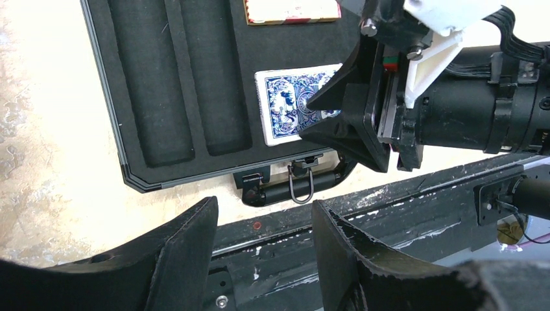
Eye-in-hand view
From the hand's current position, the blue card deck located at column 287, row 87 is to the right.
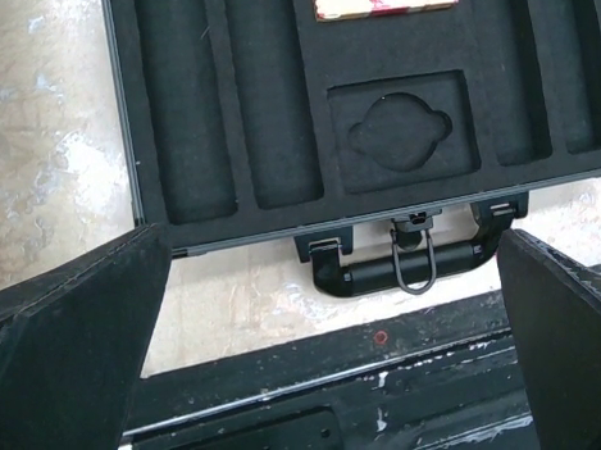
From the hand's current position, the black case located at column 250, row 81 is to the left.
